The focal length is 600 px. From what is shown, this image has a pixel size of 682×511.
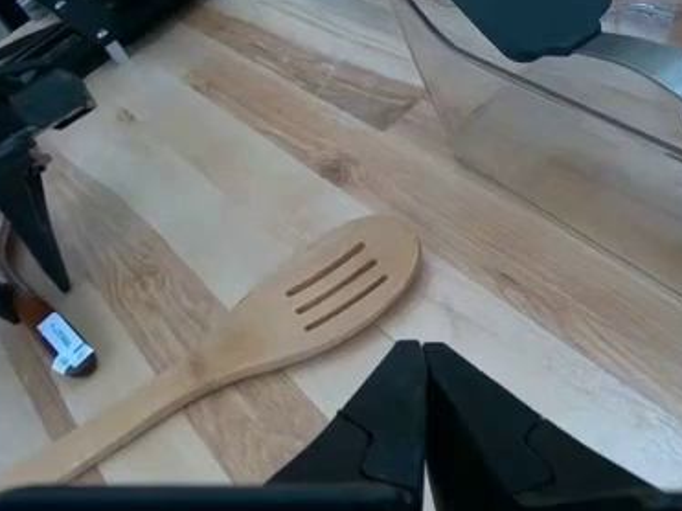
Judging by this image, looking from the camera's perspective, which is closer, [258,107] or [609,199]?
[609,199]

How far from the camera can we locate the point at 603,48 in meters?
0.240

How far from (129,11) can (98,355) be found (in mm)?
321

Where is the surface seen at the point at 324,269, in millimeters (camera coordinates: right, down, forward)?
(-8, 7, 294)

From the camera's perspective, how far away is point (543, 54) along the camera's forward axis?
0.250 metres

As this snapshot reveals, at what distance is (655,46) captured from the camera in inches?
8.89

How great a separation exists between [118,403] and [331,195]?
150 mm

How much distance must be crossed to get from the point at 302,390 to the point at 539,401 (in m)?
0.100

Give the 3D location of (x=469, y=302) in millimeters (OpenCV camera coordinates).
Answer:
(56, 21, 260)

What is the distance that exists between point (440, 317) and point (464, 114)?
5.03 inches

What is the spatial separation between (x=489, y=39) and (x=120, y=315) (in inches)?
9.17

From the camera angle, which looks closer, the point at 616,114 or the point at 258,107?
the point at 616,114

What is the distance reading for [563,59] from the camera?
0.252 metres

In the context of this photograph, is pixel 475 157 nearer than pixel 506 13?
No

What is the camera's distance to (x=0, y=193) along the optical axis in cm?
32.0

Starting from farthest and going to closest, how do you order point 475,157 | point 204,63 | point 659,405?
point 204,63 → point 475,157 → point 659,405

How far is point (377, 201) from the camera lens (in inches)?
12.36

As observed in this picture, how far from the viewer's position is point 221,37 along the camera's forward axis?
1.556ft

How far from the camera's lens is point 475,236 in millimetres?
280

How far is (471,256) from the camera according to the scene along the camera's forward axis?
274mm

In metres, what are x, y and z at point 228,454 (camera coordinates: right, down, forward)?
(-0.048, 0.085, 0.256)

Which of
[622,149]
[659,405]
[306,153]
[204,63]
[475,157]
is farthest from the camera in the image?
[204,63]

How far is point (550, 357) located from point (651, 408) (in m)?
0.040
